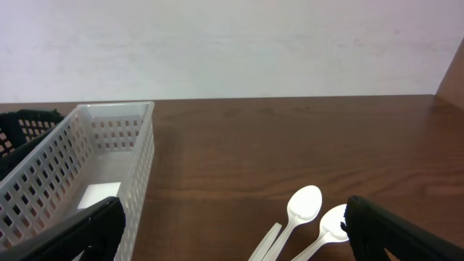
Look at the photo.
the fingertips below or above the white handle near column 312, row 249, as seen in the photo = above
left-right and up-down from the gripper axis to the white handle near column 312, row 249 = 0.090 metres to the right, 0.156 metres down
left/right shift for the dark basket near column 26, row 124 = 0.328 metres to the left
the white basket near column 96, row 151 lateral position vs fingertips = 0.236 metres to the left
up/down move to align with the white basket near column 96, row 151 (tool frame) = 0.133 metres down
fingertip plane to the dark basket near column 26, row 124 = 0.269 metres
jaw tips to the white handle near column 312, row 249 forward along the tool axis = 0.108 metres
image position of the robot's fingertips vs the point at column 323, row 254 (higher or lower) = higher
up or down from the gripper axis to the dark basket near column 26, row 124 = down
